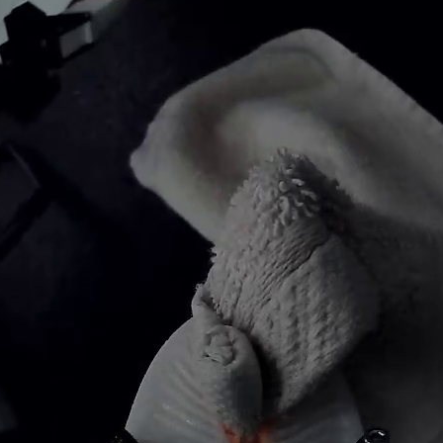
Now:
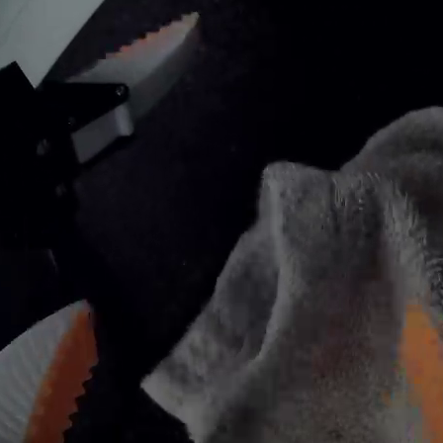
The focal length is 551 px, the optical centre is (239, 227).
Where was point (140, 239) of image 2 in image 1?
[102, 155]
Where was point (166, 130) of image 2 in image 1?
[117, 79]
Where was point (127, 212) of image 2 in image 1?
[91, 141]
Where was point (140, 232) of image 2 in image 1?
[102, 151]
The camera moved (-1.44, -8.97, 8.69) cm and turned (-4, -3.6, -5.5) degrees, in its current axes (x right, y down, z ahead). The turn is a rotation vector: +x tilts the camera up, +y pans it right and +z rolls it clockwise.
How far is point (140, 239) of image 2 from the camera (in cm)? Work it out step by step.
Match in image 1: (102, 155)
Lens distortion: too large to triangulate
Estimated depth ~ 28.1 cm
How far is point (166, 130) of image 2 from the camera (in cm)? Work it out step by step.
Match in image 1: (117, 79)
Lens distortion: too large to triangulate
Estimated depth ~ 29.1 cm
